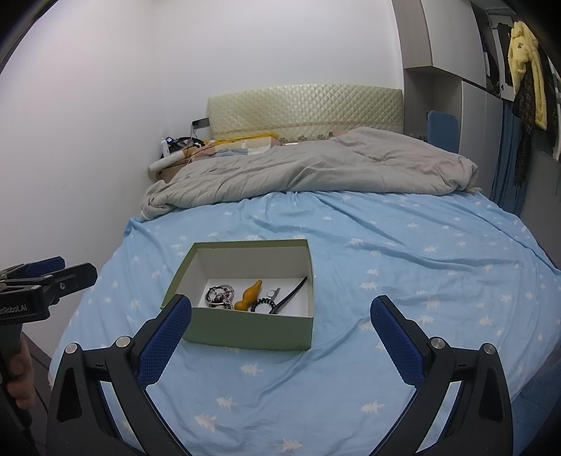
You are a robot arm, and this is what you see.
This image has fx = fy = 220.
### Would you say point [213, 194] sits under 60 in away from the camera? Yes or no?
Yes.

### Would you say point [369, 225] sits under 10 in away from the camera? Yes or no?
No.

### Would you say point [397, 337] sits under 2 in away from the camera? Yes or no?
No.

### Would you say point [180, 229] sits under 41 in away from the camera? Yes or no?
Yes.

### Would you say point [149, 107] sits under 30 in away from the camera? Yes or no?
No.

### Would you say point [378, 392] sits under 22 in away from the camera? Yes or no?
Yes.

